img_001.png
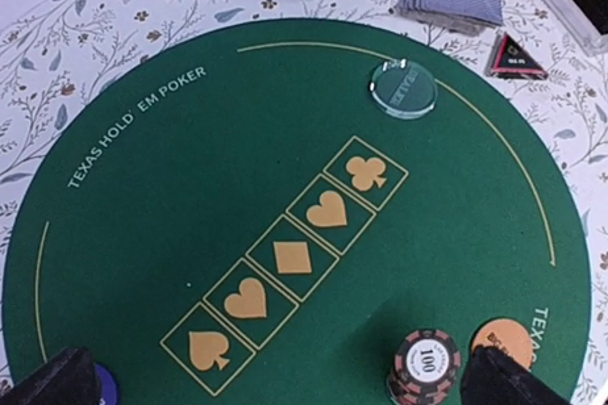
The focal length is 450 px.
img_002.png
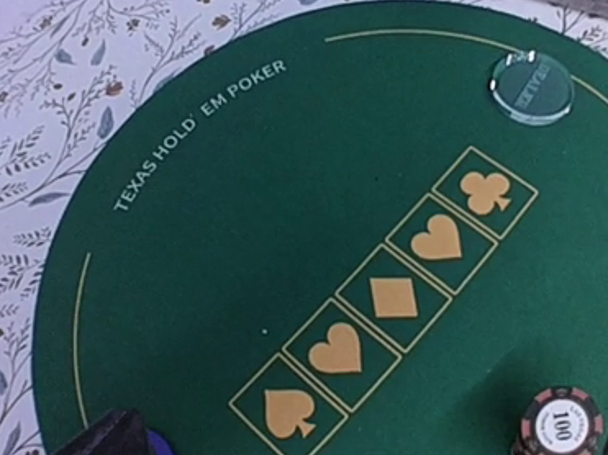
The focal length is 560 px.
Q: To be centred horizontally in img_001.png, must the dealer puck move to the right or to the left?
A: left
